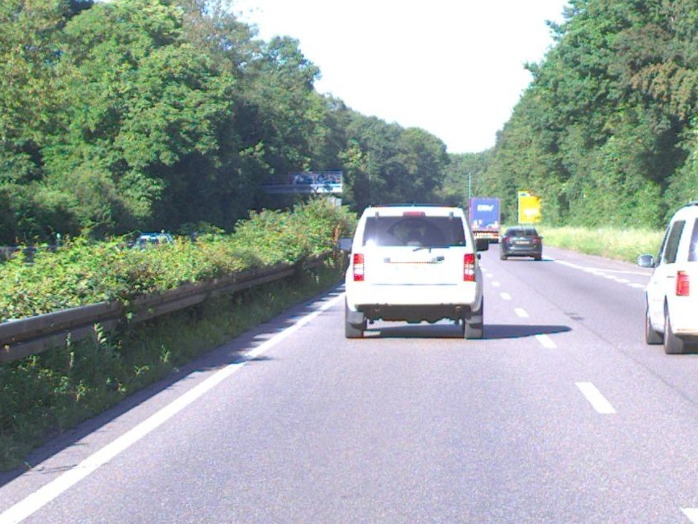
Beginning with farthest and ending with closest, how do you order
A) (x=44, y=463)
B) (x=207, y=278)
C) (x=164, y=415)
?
(x=207, y=278) > (x=164, y=415) > (x=44, y=463)

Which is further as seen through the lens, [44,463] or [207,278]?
[207,278]

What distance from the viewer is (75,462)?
17521 mm

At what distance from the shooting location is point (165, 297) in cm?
2865

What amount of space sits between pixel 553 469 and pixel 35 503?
12.7ft

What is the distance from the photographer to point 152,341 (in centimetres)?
2789

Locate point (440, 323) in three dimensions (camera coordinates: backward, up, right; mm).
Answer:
(-36014, -794, 1195)

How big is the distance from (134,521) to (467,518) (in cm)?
175

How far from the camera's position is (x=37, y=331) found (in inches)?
820

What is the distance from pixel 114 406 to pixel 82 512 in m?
7.27

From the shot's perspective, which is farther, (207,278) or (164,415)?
(207,278)

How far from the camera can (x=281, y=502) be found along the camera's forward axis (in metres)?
15.2

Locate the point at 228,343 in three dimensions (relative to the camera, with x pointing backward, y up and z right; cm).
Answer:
(-3139, -92, -136)

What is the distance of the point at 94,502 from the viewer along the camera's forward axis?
1510cm

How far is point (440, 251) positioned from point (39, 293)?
11.6m

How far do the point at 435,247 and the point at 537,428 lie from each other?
14156 millimetres

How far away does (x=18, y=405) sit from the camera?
1942 cm

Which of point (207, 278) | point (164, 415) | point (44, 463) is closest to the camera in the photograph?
point (44, 463)

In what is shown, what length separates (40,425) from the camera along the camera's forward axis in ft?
64.4

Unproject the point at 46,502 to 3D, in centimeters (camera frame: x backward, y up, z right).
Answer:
(-1505, -129, -164)

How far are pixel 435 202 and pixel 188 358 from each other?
915 cm

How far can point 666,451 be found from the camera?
18958mm
